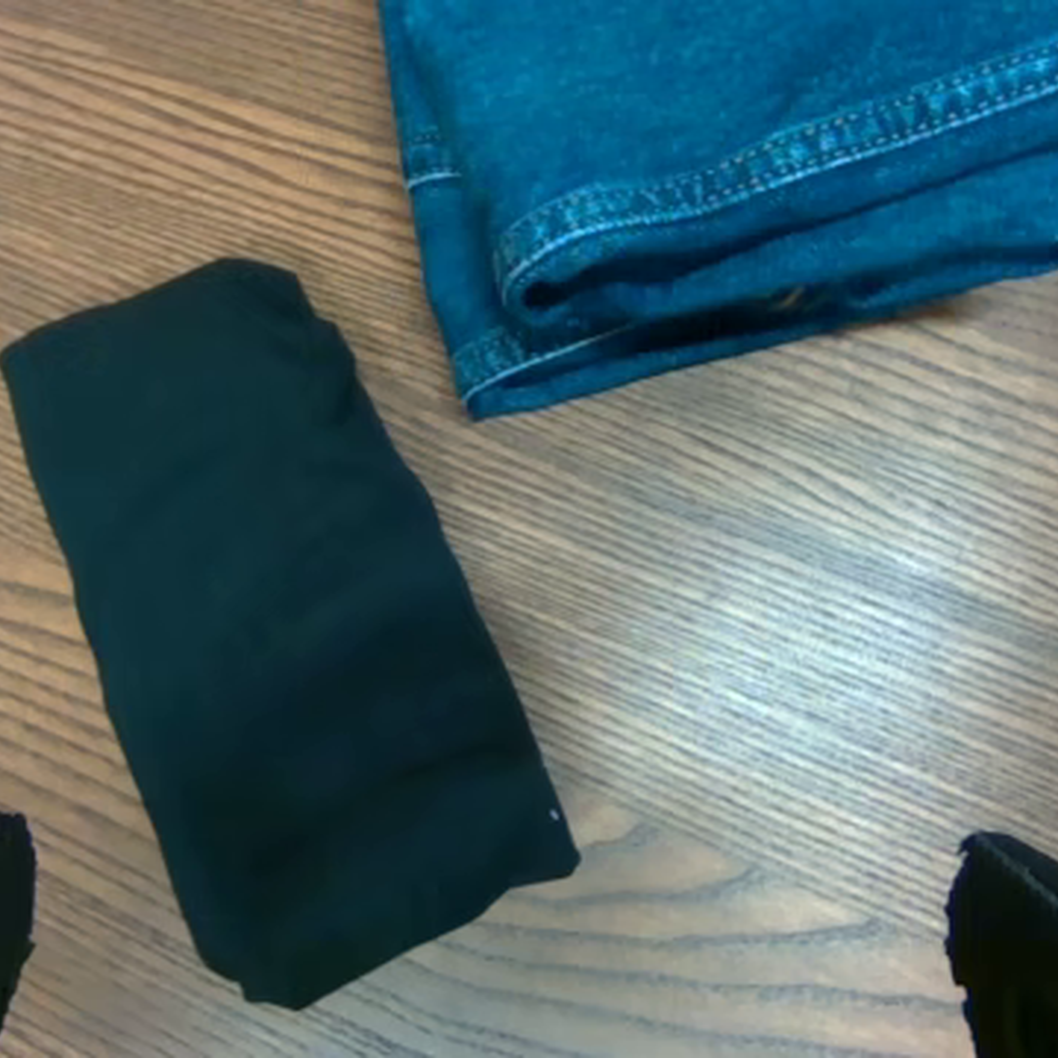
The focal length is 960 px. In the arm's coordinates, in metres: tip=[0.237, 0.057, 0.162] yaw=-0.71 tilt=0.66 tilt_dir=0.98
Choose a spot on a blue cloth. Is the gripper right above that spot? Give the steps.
Blue cloth: pixel (715, 174)
Where the gripper would land: (535, 782)
Error right in the image ~ 0.042 m
Error up in the image ~ 0.135 m
Image right, in the arm's axes = (cos(yaw), sin(yaw)) = (cos(-0.71), sin(-0.71)) = (0.758, -0.652)
Image up, in the arm's axes = (-sin(yaw), cos(yaw)) = (0.652, 0.758)
Move = error right * image right + error up * image up = 0.042 * (0.758, -0.652) + 0.135 * (0.652, 0.758) = (0.120, 0.075) m
Goal = tip + move = (0.237, 0.057) + (0.120, 0.075) = (0.357, 0.132) m
Length of the move = sqrt(0.120**2 + 0.075**2) = 0.142 m
Lined up (within 0.02 m)? 0.142 >= 0.02, so no
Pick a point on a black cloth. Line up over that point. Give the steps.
Black cloth: pixel (312, 700)
Where the gripper would land: (535, 782)
Error right in the image ~ -0.056 m
Error up in the image ~ 0.019 m
Image right, in the arm's axes = (cos(yaw), sin(yaw)) = (cos(-0.71), sin(-0.71)) = (0.758, -0.652)
Image up, in the arm's axes = (-sin(yaw), cos(yaw)) = (0.652, 0.758)
Move = error right * image right + error up * image up = -0.056 * (0.758, -0.652) + 0.019 * (0.652, 0.758) = (-0.030, 0.051) m
Goal = tip + move = (0.237, 0.057) + (-0.030, 0.051) = (0.207, 0.108) m
Length of the move = sqrt((-0.030)**2 + 0.051**2) = 0.059 m
Lined up already (within 0.02 m)? 0.059 >= 0.02, so no
